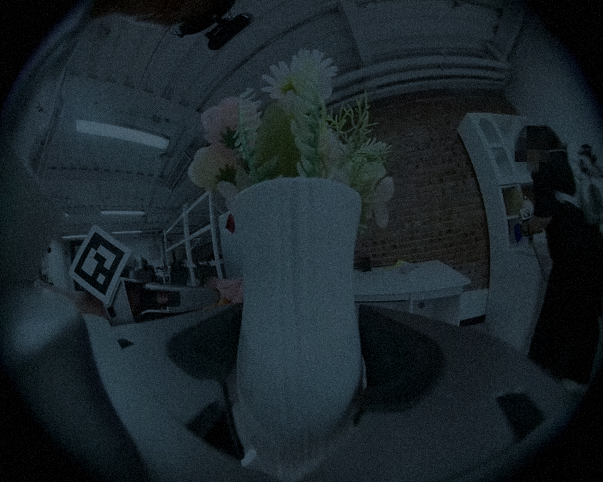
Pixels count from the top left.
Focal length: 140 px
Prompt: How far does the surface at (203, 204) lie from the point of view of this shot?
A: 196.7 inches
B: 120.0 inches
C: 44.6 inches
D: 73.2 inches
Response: D

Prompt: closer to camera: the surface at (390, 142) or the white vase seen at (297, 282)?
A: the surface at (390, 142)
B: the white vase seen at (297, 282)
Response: B

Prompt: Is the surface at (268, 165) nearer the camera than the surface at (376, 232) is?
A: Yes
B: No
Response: A

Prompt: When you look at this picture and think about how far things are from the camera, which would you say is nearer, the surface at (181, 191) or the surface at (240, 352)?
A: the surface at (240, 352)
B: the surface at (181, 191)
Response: A

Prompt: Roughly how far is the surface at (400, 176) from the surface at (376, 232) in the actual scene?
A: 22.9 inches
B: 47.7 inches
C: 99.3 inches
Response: A

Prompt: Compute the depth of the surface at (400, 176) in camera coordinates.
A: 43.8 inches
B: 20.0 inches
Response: A

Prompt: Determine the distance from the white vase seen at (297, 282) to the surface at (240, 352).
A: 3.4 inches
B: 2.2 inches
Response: B

